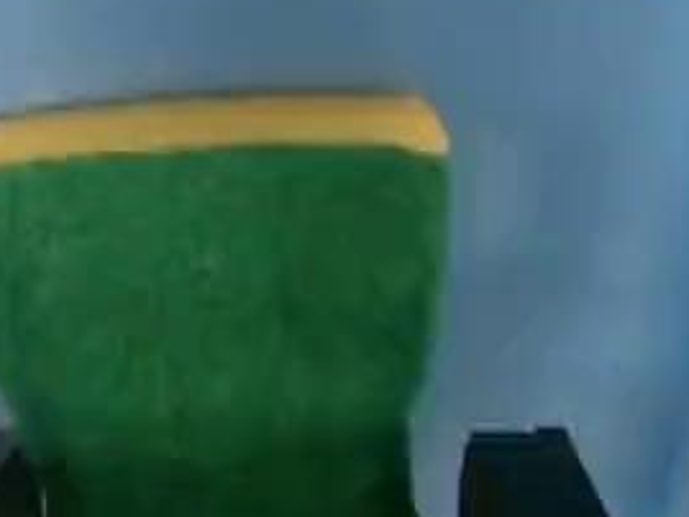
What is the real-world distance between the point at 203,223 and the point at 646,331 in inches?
3.53

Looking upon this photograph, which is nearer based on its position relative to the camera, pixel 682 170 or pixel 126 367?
pixel 126 367

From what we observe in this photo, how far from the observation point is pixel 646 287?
0.578 feet

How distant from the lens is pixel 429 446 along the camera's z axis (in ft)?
0.608

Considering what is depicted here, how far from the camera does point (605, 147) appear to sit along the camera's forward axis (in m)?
0.163

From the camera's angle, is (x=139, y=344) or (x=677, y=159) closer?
(x=139, y=344)

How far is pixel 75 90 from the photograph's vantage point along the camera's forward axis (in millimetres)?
148

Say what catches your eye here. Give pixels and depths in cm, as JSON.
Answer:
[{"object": "sponge", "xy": [198, 364], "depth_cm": 13.6}]

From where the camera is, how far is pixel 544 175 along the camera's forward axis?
16.4cm

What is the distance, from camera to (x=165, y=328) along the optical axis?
0.134m

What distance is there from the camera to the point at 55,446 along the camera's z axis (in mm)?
139

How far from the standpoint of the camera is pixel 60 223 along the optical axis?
5.06 inches

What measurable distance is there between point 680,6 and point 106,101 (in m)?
0.091

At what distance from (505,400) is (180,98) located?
82mm

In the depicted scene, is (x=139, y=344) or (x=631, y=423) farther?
(x=631, y=423)

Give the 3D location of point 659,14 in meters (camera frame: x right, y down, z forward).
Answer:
(0.050, -0.039, 0.154)

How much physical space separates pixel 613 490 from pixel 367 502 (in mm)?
69

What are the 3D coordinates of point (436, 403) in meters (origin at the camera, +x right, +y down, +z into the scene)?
(0.016, 0.025, 0.182)
